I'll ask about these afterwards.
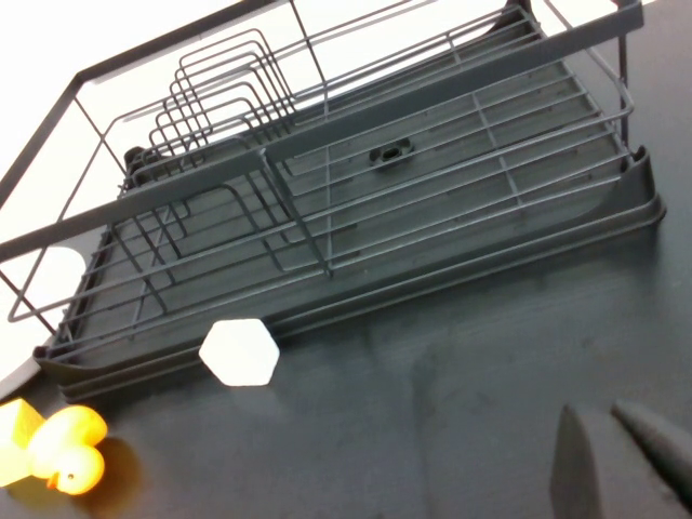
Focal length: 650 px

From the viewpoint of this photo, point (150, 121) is 69 centimetres away.
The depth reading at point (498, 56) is 37 centimetres.
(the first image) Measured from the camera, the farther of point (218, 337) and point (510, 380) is point (218, 337).
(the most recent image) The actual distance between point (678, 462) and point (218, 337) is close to 34 centimetres.
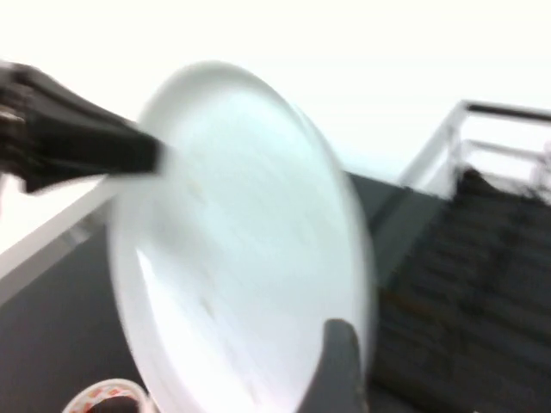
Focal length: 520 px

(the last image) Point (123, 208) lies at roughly 31 centimetres from the camera.
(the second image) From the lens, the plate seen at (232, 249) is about 27 centimetres away.
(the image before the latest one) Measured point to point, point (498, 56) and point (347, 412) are 22 centimetres apart.
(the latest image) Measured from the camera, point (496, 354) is 47 centimetres away.
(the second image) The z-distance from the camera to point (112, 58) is 92 centimetres.
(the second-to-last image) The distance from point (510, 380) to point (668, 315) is 9 centimetres.
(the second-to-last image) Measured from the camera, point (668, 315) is 34 centimetres away.
